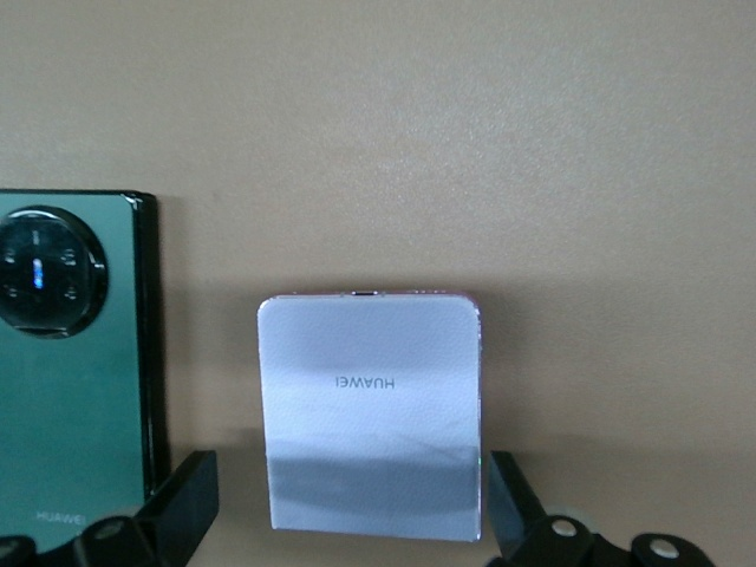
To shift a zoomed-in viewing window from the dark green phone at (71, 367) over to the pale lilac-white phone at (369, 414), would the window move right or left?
right
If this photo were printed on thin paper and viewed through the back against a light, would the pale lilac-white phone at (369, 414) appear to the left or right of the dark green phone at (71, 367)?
left
